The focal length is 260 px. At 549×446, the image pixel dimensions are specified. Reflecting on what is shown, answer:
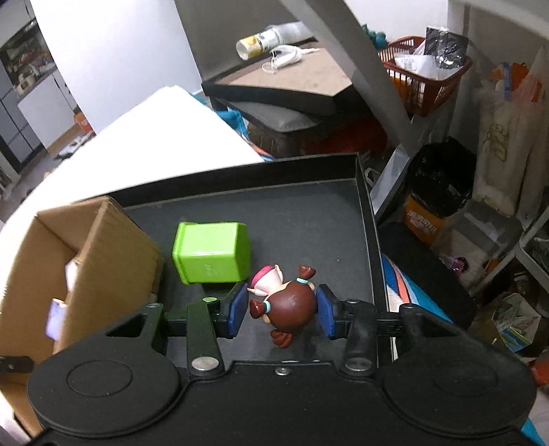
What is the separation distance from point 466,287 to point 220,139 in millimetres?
696

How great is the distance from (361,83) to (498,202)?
1.008 feet

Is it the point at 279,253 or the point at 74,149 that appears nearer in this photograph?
the point at 279,253

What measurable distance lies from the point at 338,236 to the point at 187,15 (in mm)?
679

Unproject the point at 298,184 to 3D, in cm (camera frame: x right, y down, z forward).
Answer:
(2.3, -3.8, 25.2)

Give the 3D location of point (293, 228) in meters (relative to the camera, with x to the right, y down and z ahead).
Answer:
(0.017, 0.005, 0.227)

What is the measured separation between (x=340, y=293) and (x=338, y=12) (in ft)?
0.815

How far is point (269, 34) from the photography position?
22.08 inches

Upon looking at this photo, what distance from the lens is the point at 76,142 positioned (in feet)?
3.881

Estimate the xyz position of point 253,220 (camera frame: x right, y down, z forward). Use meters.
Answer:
(-0.020, -0.002, 0.241)

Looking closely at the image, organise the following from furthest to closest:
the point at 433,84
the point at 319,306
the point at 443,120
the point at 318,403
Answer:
the point at 443,120, the point at 433,84, the point at 319,306, the point at 318,403

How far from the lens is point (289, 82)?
1.509ft

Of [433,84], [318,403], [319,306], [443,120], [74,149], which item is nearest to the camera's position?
[318,403]

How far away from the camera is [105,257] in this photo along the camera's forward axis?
153 mm

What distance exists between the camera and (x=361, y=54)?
228 millimetres

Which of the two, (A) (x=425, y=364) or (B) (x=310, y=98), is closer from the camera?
(A) (x=425, y=364)

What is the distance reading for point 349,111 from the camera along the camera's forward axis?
1.130 ft

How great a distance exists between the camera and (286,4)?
0.574 feet

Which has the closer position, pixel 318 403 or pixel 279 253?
pixel 318 403

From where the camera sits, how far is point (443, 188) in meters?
0.454

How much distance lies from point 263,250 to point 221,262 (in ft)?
0.167

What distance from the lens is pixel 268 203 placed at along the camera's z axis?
0.813 ft

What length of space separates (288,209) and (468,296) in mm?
393
